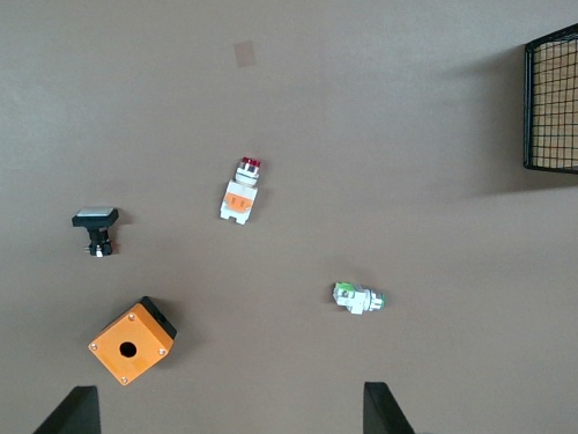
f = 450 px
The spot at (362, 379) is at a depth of 64cm.
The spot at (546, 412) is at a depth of 66cm.
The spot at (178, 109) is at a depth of 56cm.
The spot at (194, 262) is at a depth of 60cm.
